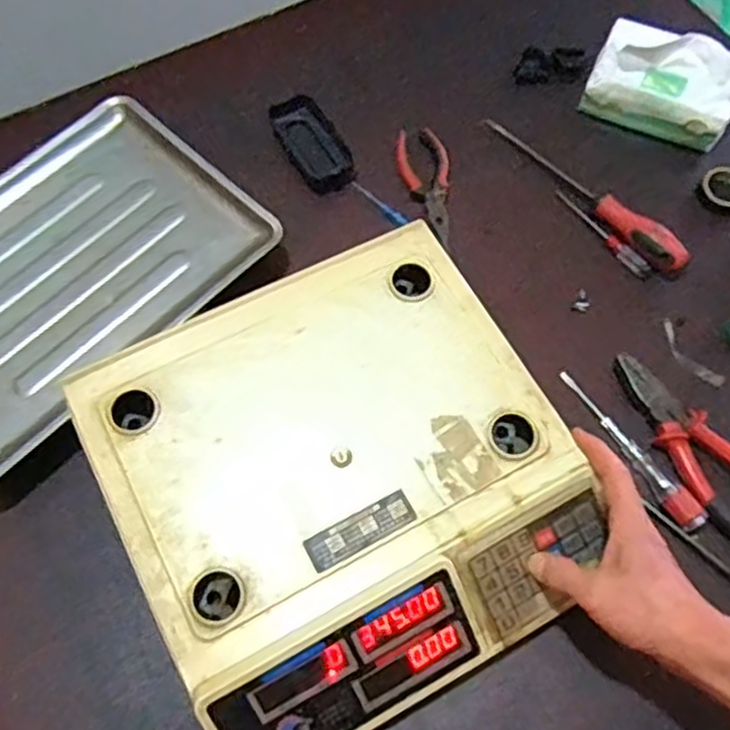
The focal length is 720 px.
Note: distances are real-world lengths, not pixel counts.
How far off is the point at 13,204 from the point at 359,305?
0.375 metres

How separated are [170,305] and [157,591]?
0.841 ft

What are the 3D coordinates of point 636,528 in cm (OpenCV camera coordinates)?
(18.3, 11.0, 48.5)

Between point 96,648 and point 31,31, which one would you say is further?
point 31,31

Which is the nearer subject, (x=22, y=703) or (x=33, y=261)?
(x=22, y=703)

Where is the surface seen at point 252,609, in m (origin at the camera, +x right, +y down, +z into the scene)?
(-0.076, 0.165, 0.483)

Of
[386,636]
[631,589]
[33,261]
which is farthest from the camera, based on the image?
[33,261]

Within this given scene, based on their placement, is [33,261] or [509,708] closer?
[509,708]

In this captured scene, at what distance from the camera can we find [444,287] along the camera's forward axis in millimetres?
585

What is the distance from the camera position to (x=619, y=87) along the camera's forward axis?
721 mm

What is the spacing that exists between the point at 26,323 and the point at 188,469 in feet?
0.793

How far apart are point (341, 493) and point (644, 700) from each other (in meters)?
0.276

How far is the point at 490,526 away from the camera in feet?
1.681

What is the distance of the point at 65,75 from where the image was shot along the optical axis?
1.494 m

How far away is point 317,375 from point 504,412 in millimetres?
145

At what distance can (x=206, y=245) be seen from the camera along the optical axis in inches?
26.21

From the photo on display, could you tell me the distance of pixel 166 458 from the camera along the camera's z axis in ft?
1.707

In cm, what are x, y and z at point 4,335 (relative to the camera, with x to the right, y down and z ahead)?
(-31.9, -2.6, 63.5)

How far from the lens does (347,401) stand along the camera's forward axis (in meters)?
0.546

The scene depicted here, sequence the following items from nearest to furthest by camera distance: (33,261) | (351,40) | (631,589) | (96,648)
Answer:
(631,589) < (96,648) < (33,261) < (351,40)

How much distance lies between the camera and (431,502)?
516 millimetres

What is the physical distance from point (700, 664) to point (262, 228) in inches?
19.09

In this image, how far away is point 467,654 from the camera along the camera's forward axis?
513 mm
